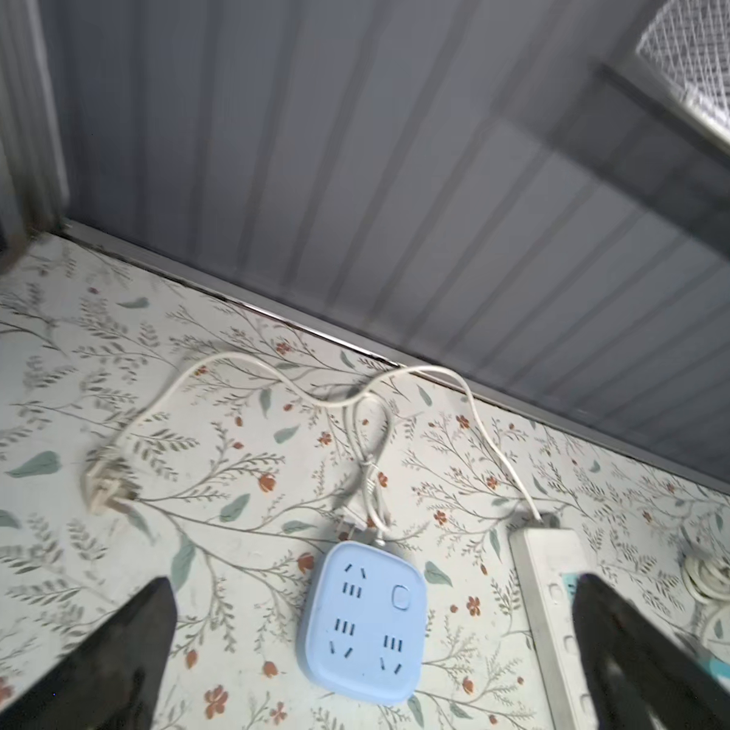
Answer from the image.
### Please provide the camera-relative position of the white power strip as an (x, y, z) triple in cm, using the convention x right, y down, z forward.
18.4, 18.5, 43.0

